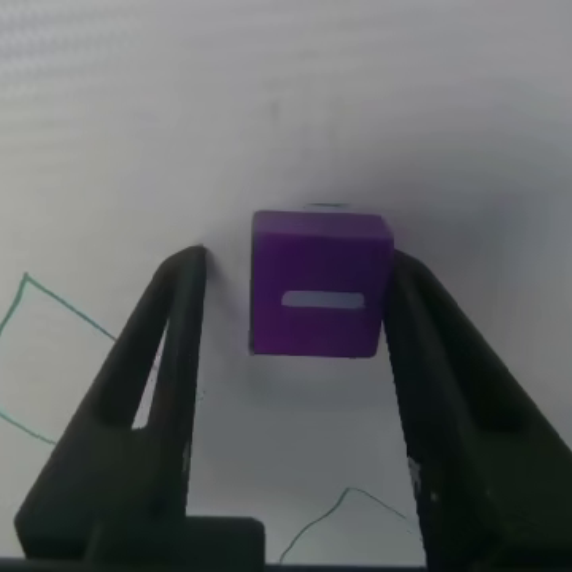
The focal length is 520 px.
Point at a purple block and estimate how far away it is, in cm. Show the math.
Position in the image: (323, 253)
Endpoints: (251, 282), (384, 286)
Span in pixels = sqrt((384 - 251)^2 + (286 - 282)^2) = 133 px
Real span ≈ 3.3 cm
Distance = focal length * real span / span in pixels = 520 * 3.3 / 133 = 12.9 cm
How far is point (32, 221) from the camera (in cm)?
12.1
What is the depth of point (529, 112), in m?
0.109
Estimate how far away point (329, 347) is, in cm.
13.5
